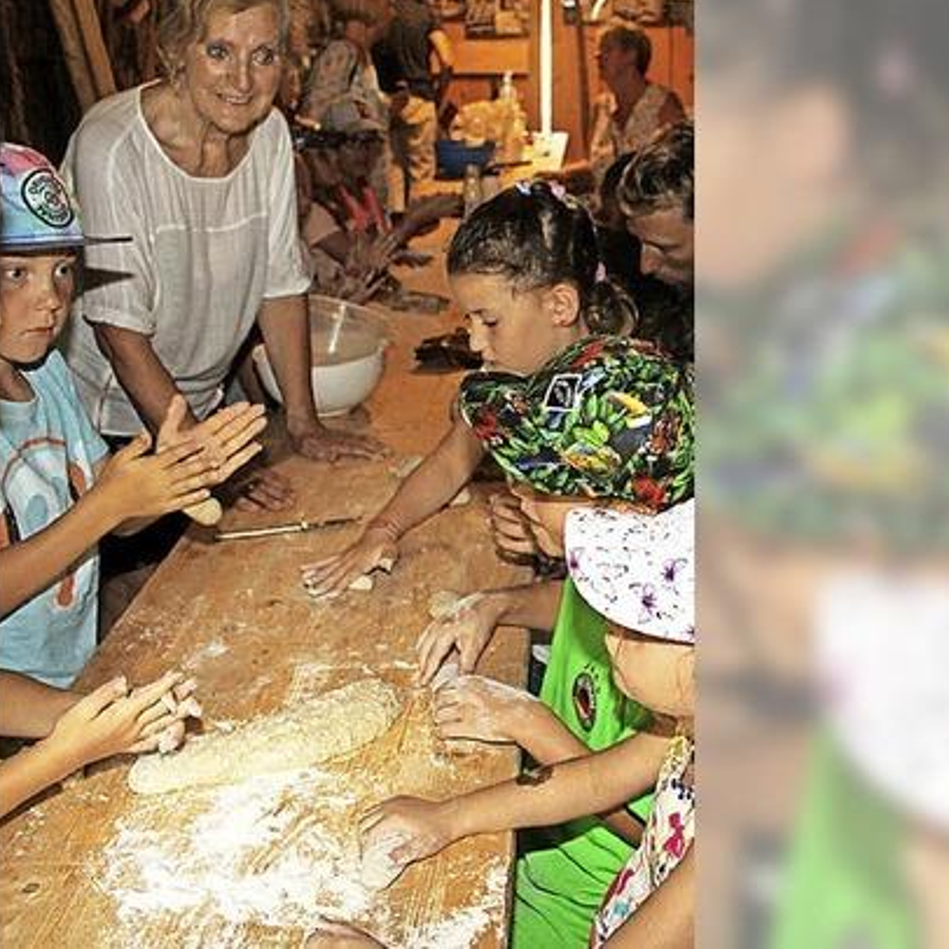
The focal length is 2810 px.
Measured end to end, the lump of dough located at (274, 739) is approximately 0.25 m.
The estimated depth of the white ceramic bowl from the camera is 3.86 m.
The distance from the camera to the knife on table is 3.15 m.
